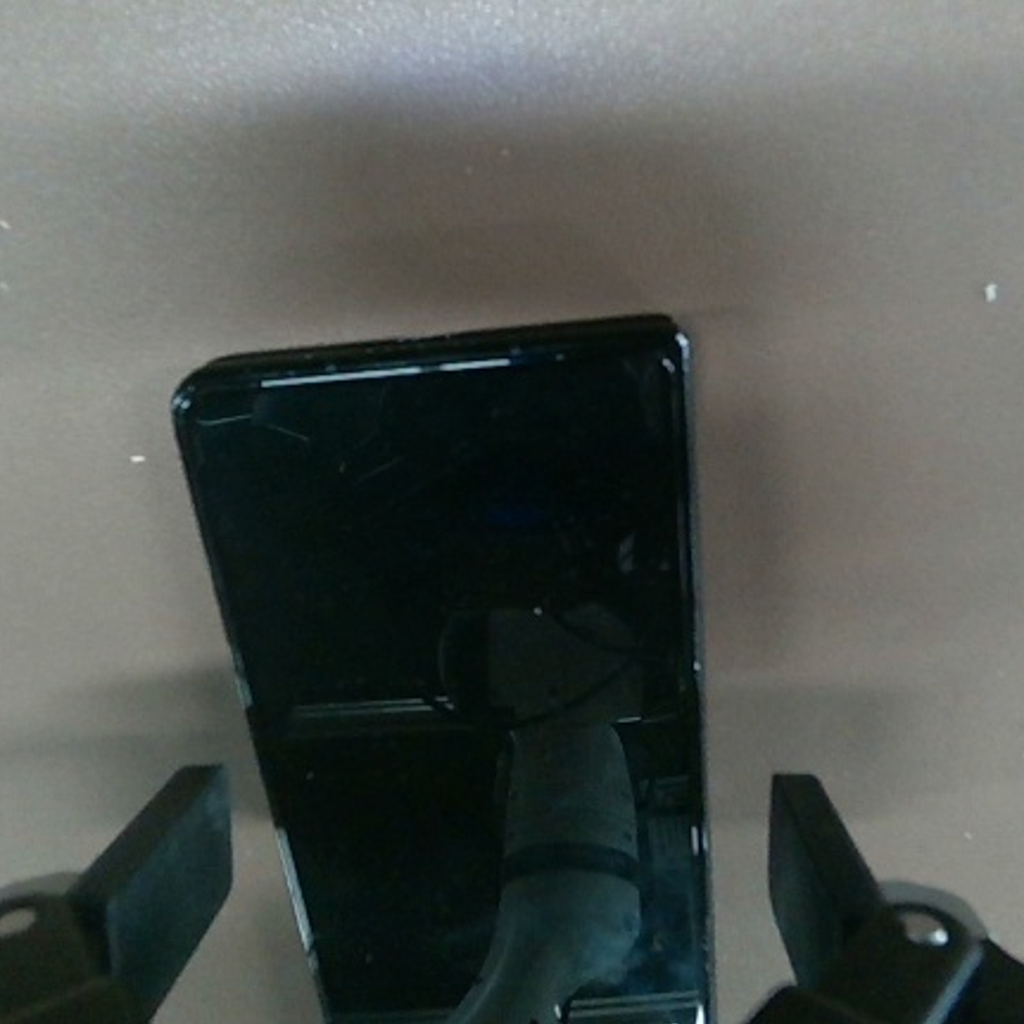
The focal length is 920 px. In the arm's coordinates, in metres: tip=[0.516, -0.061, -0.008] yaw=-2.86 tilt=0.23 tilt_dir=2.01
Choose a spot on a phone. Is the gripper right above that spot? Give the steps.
Phone: pixel (450, 521)
Spot straight below the gripper: (508, 794)
Offset right in the image ≈ -0.006 m
Offset up in the image ≈ 0.060 m
Image right, in the arm's axes = (cos(yaw), sin(yaw)) = (cos(-2.86), sin(-2.86)) = (-0.961, -0.278)
Image up, in the arm's axes = (-sin(yaw), cos(yaw)) = (0.278, -0.961)
Move = offset right × image right + offset up × image up = -0.006 × (-0.961, -0.278) + 0.060 × (0.278, -0.961) = (0.022, -0.056) m
Target = tip + move = (0.516, -0.061) + (0.022, -0.056) = (0.538, -0.117) m
Length of the move = √(0.022² + (-0.056)²) = 0.060 m
Lined up (within 0.02 m)? 0.060 ≥ 0.02, so no
